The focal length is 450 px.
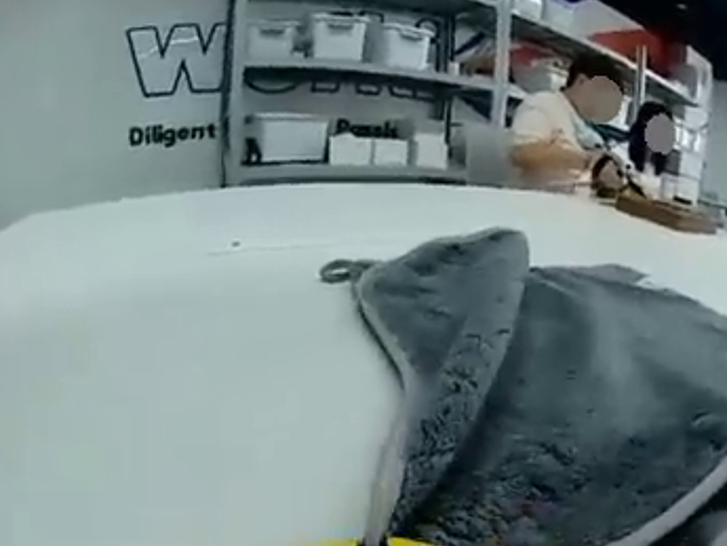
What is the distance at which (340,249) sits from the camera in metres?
0.505

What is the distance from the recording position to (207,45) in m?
2.686

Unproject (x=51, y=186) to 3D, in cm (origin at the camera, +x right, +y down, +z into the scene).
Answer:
(-208.3, -67.4, 244.7)

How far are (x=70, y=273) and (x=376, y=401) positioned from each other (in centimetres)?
39.2

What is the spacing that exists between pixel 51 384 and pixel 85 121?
301.5 cm

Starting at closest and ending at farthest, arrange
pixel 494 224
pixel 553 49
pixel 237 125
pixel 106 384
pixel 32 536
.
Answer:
pixel 32 536
pixel 106 384
pixel 494 224
pixel 237 125
pixel 553 49

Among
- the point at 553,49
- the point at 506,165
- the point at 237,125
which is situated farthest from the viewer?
the point at 553,49

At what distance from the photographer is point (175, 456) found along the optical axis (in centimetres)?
17.0

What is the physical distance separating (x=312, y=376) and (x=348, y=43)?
251.6 centimetres

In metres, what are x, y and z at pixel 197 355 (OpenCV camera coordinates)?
(-0.103, 0.048, 0.258)

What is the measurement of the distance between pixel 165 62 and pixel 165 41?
0.159 meters

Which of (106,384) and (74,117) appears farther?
(74,117)

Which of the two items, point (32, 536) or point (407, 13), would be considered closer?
point (32, 536)

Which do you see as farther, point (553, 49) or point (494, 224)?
point (553, 49)

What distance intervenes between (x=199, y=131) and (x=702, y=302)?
3032mm

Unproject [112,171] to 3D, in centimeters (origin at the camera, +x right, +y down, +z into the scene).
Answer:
(-168.1, -74.6, 264.2)

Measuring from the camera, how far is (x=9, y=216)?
2.317 meters

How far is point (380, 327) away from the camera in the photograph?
0.282 metres

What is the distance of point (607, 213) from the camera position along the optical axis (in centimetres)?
112.3

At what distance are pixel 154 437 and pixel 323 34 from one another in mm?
2542

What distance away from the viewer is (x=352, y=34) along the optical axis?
2.319 metres

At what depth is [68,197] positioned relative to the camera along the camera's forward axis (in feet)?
8.281

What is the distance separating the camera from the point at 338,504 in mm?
152
